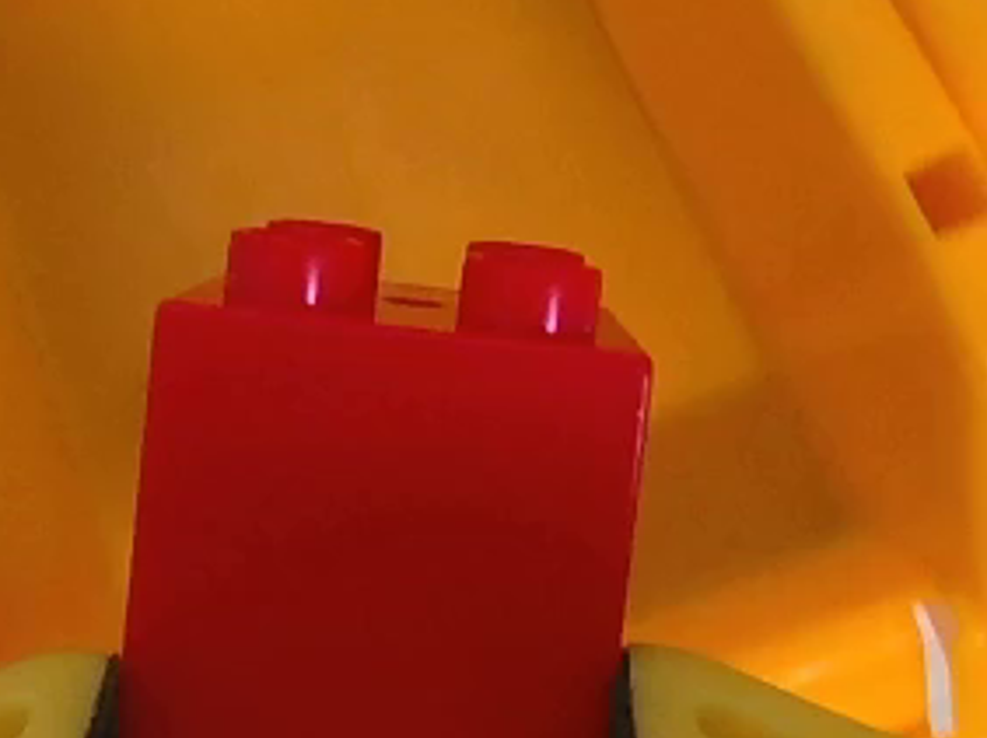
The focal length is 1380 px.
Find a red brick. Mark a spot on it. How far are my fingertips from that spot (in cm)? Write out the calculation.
Where the fingertips would meet: at (359, 726), depth ~ 9.4 cm
Red brick: at (379, 599), depth ~ 8.3 cm
Forward = object depth - fingertip depth = 8.3 - 9.4 = -1.1 cm
Right of the fingertips ~ 0.1 cm
Down from the fingertips ~ -1.2 cm
Distance = sqrt(forward**2 + right**2 + down**2) = sqrt((-1.1)**2 + 0.1**2 + (-1.2)**2) = 1.6 cm
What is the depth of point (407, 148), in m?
0.210
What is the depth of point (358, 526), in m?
0.083
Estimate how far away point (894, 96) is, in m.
0.127
